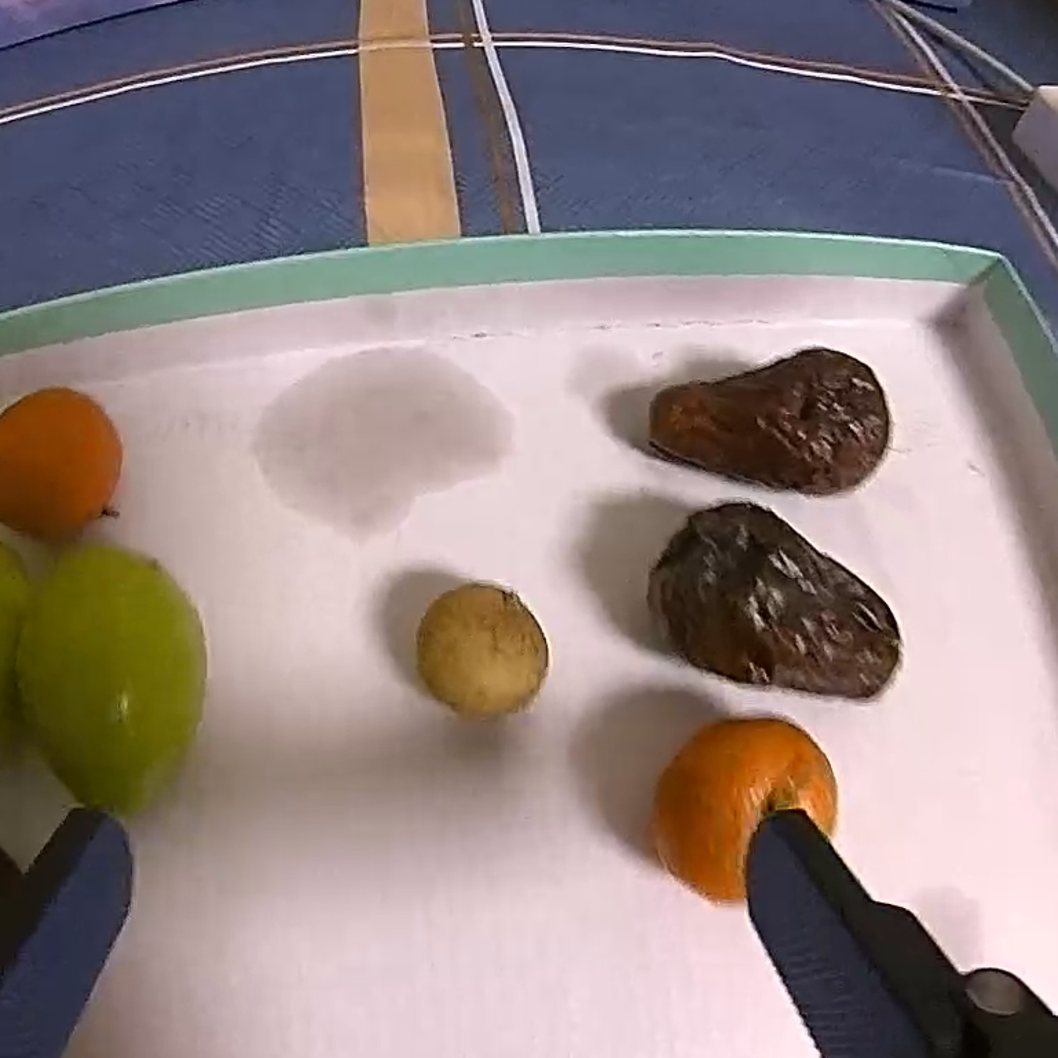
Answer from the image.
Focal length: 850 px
Input: Measured side to side, is the small yellow-brown fruit located at (480,651) larger than 1 cm?
Output: yep
Input: Straight-line distance, the green fruit located at (112,673) to the small yellow-brown fruit located at (480,651) (cm)? Roughly is fine.
Output: roughly 7 cm
